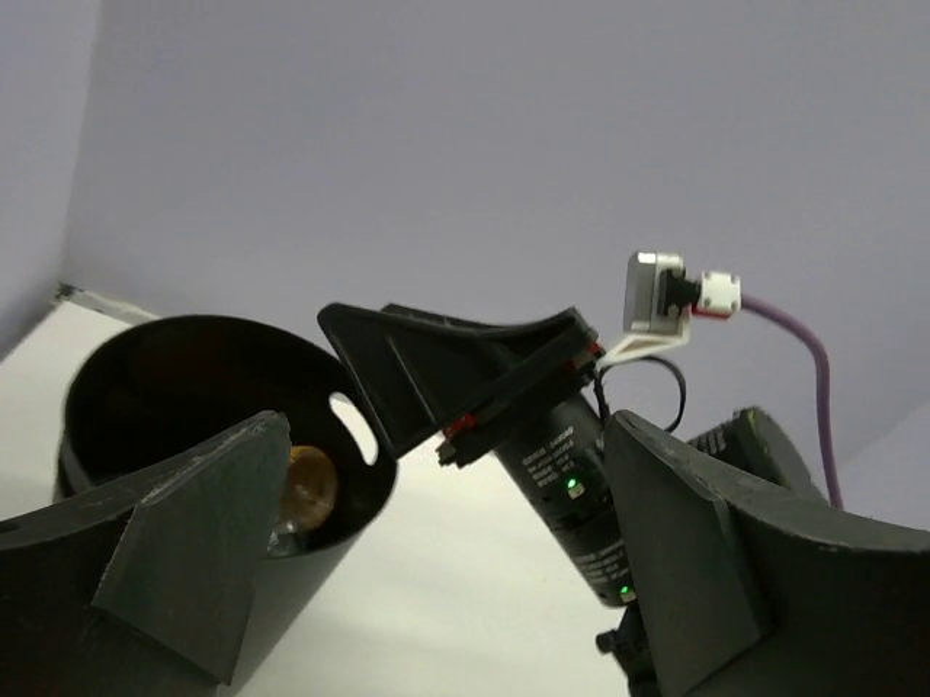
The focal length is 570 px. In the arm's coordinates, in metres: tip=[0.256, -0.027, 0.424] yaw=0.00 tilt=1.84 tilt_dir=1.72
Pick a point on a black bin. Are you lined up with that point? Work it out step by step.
Black bin: at (169, 384)
Spot straight below the gripper: below the image
Error right in the image ~ -0.114 m
Error up in the image ~ 0.211 m
Image right, in the arm's axes = (cos(yaw), sin(yaw)) = (cos(0.00), sin(0.00)) = (1.000, 0.000)
Image up, in the arm's axes = (-sin(yaw), cos(yaw)) = (0.000, 1.000)
Move = error right * image right + error up * image up = -0.114 * (1.000, 0.000) + 0.211 * (0.000, 1.000) = (-0.114, 0.211) m
New position = tip + move = (0.256, -0.027) + (-0.114, 0.211) = (0.142, 0.184) m
Length of the move = sqrt((-0.114)**2 + 0.211**2) = 0.240 m
Lined up (within 0.02 m)? 0.240 >= 0.02, so no
